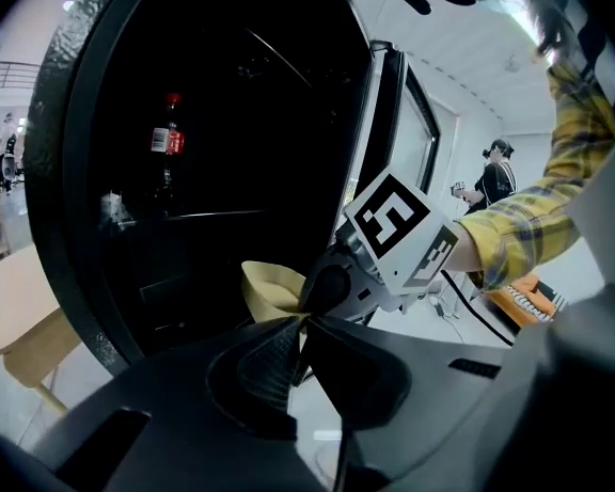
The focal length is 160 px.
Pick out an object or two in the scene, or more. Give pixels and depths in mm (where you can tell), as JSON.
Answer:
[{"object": "cola bottle", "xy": [167, 141], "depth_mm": 140}, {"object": "wooden table", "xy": [6, 307]}, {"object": "container", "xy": [267, 285]}]

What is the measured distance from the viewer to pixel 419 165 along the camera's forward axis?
367mm

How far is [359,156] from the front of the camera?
0.247 metres

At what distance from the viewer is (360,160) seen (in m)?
0.249

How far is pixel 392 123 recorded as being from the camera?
19.8cm

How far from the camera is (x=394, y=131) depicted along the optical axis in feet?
0.670

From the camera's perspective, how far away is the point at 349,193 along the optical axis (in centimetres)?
27.3

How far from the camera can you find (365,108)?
0.202 meters
